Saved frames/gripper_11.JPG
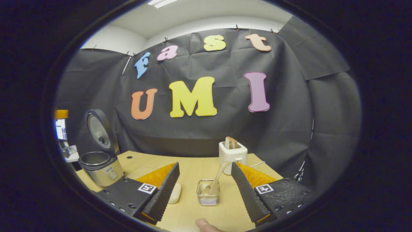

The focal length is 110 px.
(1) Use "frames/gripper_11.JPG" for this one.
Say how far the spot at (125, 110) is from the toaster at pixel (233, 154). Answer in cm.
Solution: 107.2 centimetres
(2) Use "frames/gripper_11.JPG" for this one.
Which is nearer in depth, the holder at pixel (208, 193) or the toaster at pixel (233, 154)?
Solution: The holder
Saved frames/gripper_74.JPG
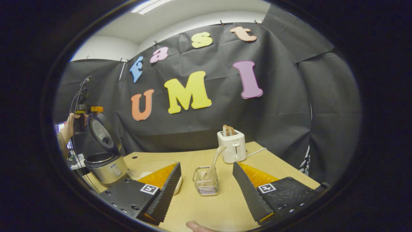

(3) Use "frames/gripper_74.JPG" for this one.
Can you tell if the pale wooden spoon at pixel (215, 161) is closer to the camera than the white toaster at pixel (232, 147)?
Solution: Yes
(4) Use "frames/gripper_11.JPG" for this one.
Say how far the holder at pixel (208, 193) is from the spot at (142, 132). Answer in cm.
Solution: 81.8 centimetres
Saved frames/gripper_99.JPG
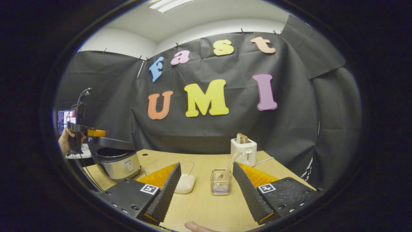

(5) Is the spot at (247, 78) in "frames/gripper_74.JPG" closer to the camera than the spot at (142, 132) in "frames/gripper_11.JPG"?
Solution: Yes
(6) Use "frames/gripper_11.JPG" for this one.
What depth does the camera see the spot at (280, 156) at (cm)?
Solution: 60.3 centimetres
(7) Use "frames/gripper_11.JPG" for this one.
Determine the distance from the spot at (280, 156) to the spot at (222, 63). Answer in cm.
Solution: 89.9 centimetres
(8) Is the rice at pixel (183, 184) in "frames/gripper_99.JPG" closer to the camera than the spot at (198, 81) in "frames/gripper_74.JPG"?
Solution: Yes
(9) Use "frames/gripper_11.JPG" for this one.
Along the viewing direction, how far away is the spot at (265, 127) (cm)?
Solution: 64.5 centimetres
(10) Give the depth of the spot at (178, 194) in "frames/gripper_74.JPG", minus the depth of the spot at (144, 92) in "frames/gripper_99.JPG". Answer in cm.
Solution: -76.5 centimetres
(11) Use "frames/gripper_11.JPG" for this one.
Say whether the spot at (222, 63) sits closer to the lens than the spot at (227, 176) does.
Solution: No
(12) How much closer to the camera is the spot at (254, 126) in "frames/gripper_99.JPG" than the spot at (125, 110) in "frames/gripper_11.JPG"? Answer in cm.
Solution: 16.0 centimetres
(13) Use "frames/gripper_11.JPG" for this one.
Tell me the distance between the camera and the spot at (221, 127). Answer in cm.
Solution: 69.7 centimetres
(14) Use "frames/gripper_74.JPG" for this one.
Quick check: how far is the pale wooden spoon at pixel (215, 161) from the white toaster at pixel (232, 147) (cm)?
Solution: 18.4 centimetres
